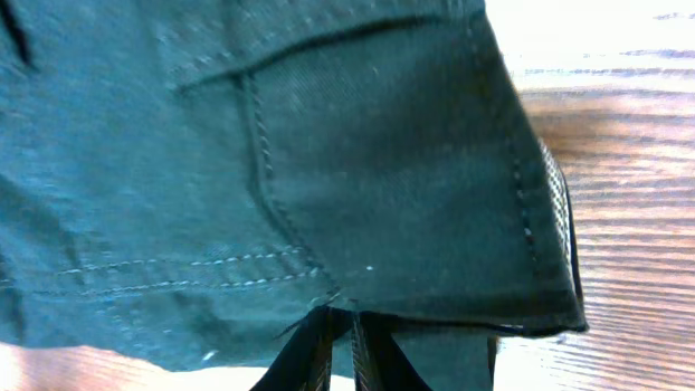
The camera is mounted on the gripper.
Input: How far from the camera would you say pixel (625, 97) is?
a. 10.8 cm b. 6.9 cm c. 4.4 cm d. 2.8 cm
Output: a
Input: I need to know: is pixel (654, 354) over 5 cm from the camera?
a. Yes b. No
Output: a
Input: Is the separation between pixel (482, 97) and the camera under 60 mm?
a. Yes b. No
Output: b
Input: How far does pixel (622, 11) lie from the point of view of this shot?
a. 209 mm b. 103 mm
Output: b
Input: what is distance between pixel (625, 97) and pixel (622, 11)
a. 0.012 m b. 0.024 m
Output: b
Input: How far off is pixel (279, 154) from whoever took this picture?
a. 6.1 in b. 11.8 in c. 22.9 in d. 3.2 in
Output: a
